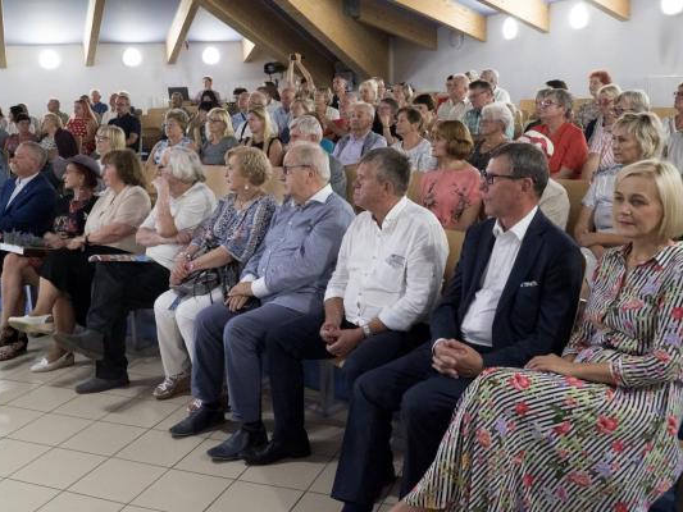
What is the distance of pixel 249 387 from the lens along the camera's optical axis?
2913 mm

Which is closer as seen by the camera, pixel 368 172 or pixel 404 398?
pixel 404 398

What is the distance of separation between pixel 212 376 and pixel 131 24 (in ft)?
36.6

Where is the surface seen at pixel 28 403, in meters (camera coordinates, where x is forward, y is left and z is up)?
(3.50, 1.42, -0.67)

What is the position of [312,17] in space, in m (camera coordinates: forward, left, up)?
(10.07, 0.38, 3.10)

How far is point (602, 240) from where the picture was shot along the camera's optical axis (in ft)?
10.6

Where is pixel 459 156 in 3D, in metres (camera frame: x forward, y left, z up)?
(3.64, -0.55, 0.46)

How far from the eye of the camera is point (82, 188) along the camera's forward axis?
4.21 meters

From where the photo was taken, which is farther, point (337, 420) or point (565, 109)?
point (565, 109)

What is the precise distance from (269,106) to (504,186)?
5.34 metres

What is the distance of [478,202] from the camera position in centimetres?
355

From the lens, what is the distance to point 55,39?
43.7ft

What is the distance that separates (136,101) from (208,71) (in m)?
1.45

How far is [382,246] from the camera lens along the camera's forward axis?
2.74 m

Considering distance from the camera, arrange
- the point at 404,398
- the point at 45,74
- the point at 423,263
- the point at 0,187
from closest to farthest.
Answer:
1. the point at 404,398
2. the point at 423,263
3. the point at 0,187
4. the point at 45,74

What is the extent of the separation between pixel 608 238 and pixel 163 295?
1952mm

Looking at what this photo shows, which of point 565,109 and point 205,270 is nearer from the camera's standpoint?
point 205,270

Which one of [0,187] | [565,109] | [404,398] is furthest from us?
[0,187]

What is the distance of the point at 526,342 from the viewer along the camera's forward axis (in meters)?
2.21

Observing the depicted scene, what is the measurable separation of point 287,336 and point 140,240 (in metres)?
1.28

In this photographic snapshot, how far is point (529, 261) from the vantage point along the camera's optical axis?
222 centimetres

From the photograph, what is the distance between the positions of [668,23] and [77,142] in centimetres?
611

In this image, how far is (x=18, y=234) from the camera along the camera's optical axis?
4.11 m
